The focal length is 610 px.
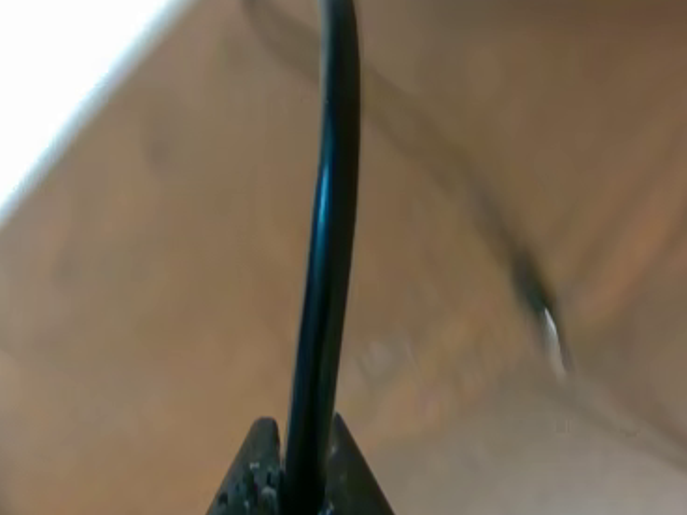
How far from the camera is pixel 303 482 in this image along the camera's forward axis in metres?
0.077

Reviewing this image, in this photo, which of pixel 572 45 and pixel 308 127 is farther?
pixel 308 127

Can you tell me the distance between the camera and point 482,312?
321 millimetres

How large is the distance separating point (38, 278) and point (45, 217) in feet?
0.171

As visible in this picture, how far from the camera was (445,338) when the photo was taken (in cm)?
32.8

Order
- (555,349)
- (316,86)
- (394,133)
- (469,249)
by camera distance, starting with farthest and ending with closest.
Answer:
(316,86) > (394,133) > (469,249) > (555,349)

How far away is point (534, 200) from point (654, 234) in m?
0.054

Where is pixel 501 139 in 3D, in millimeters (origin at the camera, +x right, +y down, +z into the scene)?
(80, -61, 322)

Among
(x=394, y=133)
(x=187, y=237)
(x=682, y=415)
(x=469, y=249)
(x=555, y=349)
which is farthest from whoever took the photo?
(x=187, y=237)

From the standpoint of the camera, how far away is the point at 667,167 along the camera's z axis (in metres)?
0.287

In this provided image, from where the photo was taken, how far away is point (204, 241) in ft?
1.333

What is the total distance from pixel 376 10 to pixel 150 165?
194 mm

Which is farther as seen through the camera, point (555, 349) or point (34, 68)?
point (34, 68)

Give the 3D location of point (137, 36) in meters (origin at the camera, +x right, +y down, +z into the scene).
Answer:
(-0.158, -0.169, 0.448)

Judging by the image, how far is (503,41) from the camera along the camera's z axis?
12.76 inches

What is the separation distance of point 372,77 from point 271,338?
0.554 ft

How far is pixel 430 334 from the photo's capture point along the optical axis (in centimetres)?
33.2

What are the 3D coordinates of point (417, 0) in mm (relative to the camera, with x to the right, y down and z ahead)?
(41, -145, 347)

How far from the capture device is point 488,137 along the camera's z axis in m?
0.325

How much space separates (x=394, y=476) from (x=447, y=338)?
8.2 cm

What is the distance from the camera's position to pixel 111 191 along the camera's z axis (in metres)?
0.451

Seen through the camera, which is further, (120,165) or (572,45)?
(120,165)

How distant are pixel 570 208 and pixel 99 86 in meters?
0.360
